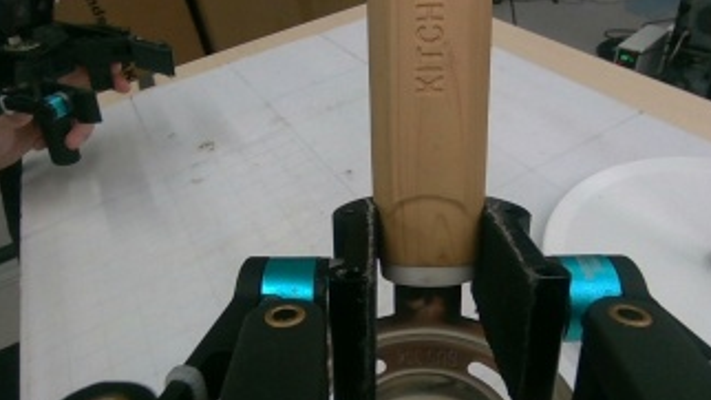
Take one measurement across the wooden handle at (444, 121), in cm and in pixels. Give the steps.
Real size ≈ 2.3 cm
Edges: (372, 121), (486, 121)
Size in pixels = 486 - 372 = 114 px
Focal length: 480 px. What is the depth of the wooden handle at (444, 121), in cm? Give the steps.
Distance from the camera = focal length · real size / size in pixels = 480 · 2.3 / 114 = 9.7 cm
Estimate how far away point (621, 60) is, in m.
1.59
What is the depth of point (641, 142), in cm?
38.7
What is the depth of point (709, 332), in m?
0.24
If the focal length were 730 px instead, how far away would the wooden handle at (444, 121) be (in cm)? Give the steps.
Distance from the camera = focal length · real size / size in pixels = 730 · 2.3 / 114 = 14.7 cm
